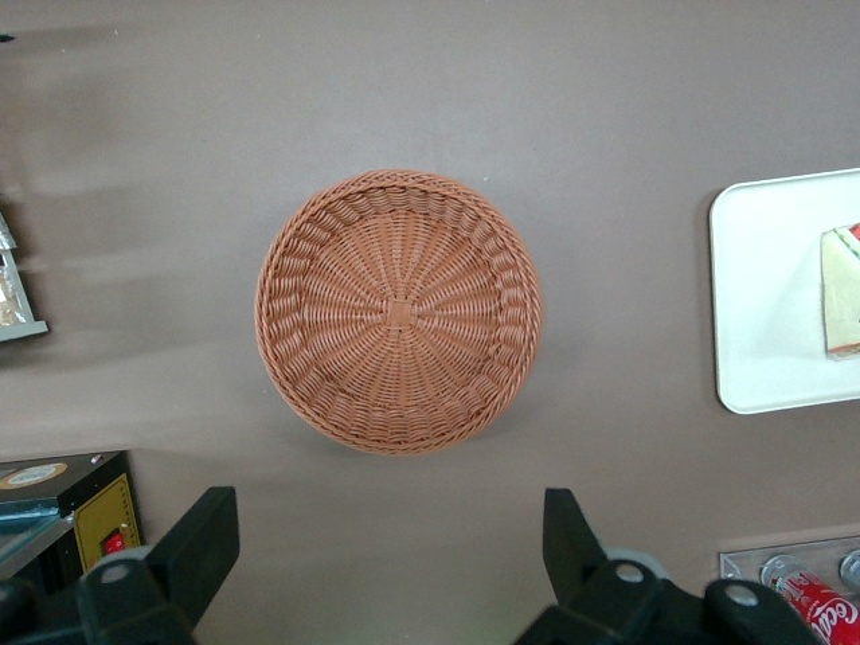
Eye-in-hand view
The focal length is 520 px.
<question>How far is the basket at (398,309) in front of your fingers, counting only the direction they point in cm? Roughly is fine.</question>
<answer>42</answer>
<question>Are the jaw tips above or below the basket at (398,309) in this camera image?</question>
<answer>below</answer>
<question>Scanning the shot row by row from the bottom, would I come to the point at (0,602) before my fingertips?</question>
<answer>yes</answer>
